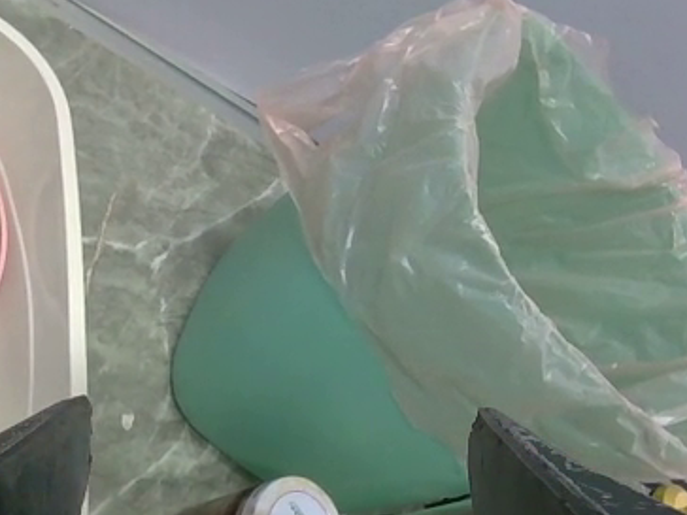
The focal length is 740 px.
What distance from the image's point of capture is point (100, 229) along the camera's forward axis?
48.2 cm

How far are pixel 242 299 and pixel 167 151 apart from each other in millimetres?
176

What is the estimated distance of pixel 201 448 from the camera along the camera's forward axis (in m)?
0.464

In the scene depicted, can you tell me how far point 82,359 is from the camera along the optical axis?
1.136ft

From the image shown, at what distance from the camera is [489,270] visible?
0.288 meters

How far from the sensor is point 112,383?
1.446 ft

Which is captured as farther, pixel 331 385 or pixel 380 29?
pixel 380 29

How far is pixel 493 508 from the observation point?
124mm

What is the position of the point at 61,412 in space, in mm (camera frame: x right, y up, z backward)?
(-52, -28, -132)

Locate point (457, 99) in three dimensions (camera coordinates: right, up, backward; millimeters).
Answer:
(47, 65, -317)

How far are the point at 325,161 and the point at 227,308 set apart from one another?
0.119 meters

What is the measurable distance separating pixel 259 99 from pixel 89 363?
7.31 inches

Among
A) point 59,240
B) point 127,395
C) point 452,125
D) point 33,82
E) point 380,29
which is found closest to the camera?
point 452,125

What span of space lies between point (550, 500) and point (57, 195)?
34.5 centimetres

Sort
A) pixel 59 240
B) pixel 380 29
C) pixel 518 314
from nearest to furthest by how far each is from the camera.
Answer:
pixel 518 314 → pixel 59 240 → pixel 380 29

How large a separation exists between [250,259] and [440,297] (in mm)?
174

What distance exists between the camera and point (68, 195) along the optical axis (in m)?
0.382

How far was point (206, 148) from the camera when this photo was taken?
58.1 cm

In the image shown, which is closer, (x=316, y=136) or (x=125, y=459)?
(x=316, y=136)

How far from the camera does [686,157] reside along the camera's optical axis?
679mm

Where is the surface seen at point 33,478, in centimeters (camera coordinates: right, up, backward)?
(-5.0, -3.5, -11.3)

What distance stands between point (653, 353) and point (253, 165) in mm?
335

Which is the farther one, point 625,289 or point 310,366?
point 625,289
